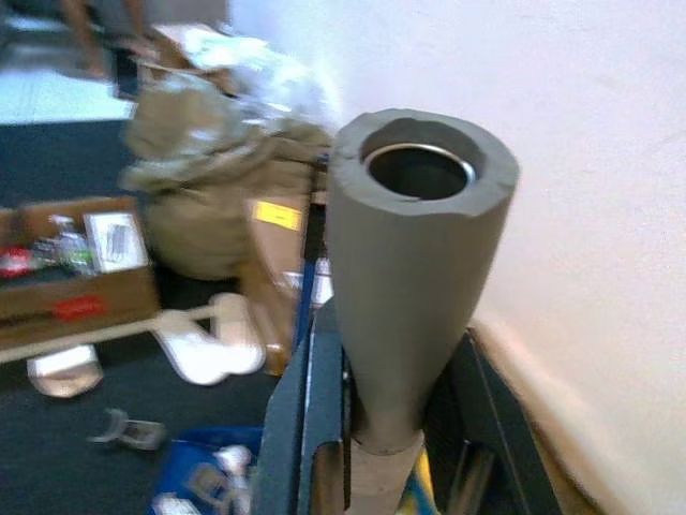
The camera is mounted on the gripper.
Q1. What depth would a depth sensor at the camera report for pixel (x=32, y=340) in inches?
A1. 39.8

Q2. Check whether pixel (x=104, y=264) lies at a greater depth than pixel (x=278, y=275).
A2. yes

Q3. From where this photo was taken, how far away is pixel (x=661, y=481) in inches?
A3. 22.4

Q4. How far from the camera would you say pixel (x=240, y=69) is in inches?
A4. 52.6

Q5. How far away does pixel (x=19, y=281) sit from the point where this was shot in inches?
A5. 40.9

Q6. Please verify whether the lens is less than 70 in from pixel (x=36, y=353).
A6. yes

